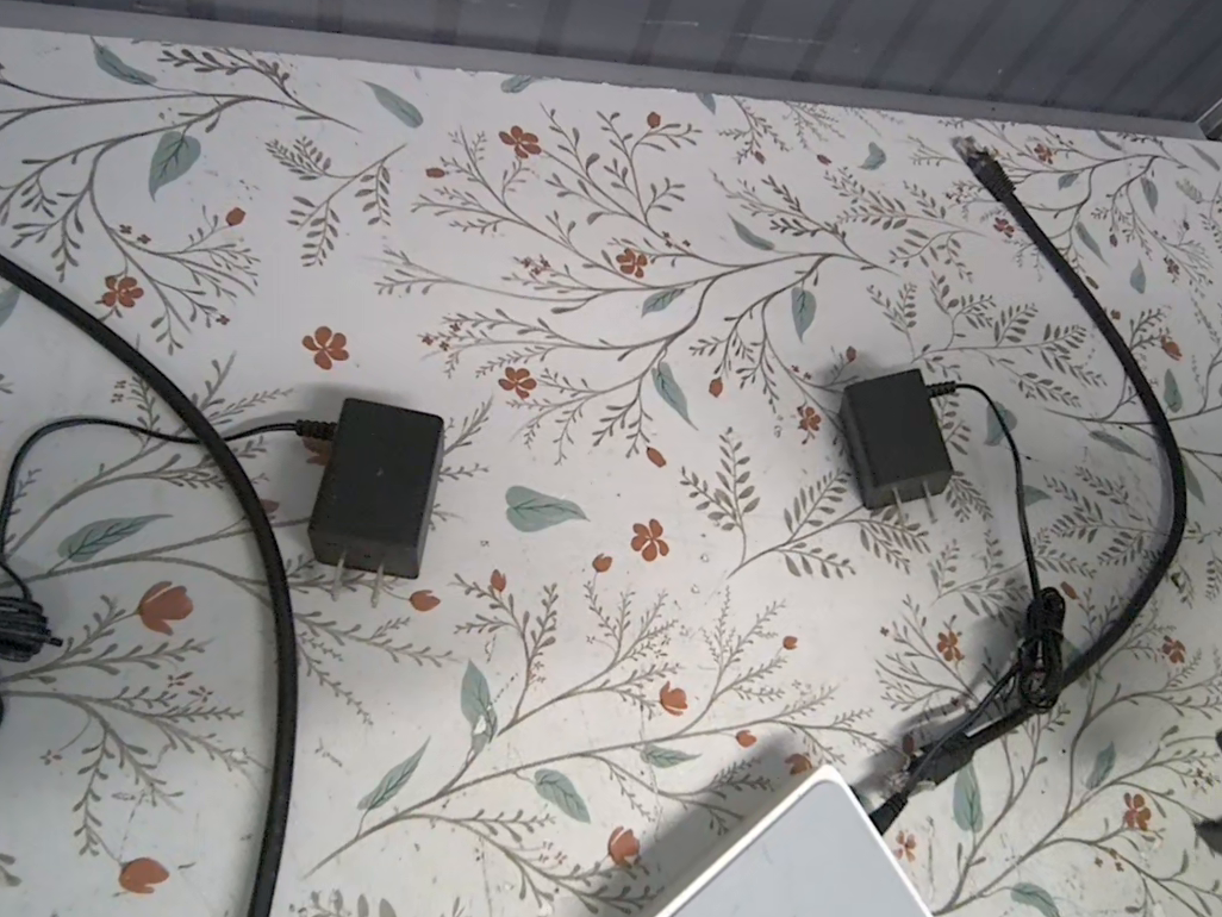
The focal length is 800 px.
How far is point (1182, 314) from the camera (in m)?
0.515
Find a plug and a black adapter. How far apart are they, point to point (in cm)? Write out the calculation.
Plug: at (903, 465), depth ~ 35.0 cm
Black adapter: at (379, 484), depth ~ 26.3 cm
Gap across the image ~ 20.4 cm
Depth gap = 35.0 - 26.3 = 8.7 cm
Straight-line distance = sqrt(gap across the image**2 + depth gap**2) = sqrt(20.4**2 + 8.7**2) = 22.2 cm
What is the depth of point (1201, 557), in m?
0.431
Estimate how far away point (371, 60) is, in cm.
37.6
